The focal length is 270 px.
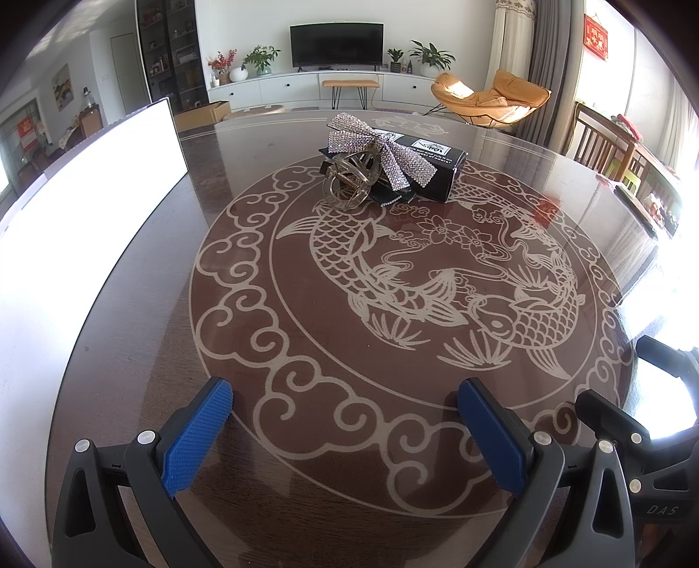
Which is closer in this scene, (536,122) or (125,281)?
(125,281)

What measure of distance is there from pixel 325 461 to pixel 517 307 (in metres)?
0.134

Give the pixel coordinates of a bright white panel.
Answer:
[87,183]

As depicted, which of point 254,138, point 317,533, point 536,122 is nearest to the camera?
point 317,533

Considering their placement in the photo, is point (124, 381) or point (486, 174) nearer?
point (124, 381)

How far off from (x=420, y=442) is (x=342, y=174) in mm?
166

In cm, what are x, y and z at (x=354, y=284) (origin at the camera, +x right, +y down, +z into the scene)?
(0.7, -1.0, 14.8)

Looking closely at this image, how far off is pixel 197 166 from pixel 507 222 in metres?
0.339

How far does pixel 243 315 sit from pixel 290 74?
9.153 feet

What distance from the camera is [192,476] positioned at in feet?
0.217

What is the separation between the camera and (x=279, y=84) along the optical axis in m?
1.920

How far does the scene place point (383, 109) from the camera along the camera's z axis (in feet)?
6.781

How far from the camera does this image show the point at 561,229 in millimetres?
190

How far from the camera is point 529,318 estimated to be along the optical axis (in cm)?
13.3

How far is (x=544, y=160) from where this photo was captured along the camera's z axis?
31.0 centimetres

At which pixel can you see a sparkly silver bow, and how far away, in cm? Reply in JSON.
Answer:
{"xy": [384, 153], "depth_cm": 16.2}

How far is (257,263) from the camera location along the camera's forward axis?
0.159 meters

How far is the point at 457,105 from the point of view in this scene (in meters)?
1.277

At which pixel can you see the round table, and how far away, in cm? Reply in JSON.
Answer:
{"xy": [144, 306], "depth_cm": 14.2}

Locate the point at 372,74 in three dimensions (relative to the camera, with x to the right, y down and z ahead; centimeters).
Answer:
(27.8, -209.5, 179.8)

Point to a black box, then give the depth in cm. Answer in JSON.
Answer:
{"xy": [443, 187], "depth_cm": 18.7}
